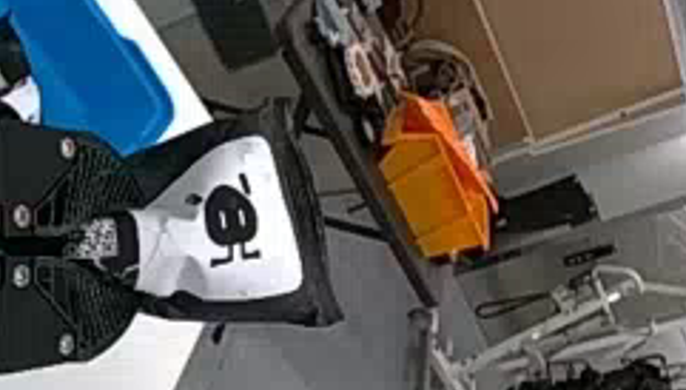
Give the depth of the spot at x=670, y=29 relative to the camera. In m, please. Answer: 3.44
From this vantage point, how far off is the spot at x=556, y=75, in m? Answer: 3.61
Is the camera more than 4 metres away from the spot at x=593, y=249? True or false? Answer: True
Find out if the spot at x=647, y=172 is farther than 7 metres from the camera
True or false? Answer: False
